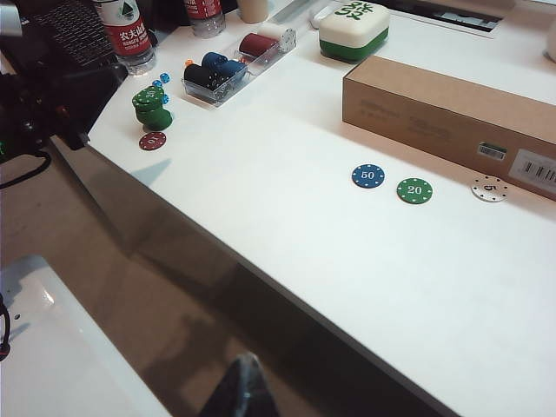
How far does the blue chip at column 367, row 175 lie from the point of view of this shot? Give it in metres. Maybe 0.477 metres.
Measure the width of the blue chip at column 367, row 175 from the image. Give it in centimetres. 4.0 centimetres
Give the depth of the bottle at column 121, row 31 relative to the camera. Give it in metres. Estimated at 0.645 metres.
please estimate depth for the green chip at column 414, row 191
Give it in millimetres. It's about 451 millimetres away.
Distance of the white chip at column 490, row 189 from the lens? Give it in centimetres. Looks like 43.9 centimetres.
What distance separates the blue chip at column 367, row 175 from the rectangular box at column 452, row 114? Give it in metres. Around 0.112 metres.
